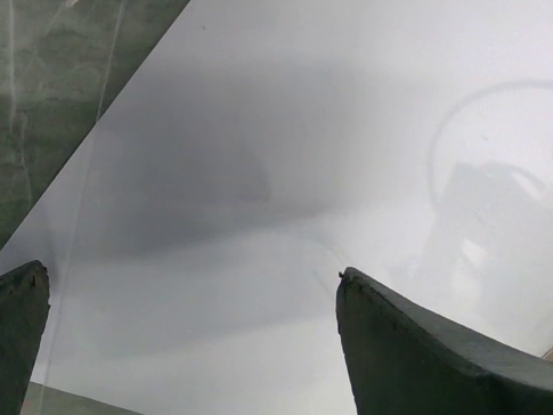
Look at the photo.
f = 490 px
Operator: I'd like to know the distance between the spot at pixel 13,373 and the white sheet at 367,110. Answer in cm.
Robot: 13.2 cm
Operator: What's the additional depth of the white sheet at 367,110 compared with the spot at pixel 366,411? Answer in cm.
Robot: 4.6 cm
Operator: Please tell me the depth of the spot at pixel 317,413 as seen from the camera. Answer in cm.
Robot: 25.8 cm
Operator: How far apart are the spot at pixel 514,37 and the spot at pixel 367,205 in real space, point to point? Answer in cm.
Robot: 7.6 cm
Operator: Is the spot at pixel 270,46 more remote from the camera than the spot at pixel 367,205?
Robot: nope
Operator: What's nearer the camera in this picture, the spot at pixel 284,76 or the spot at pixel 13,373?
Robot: the spot at pixel 13,373
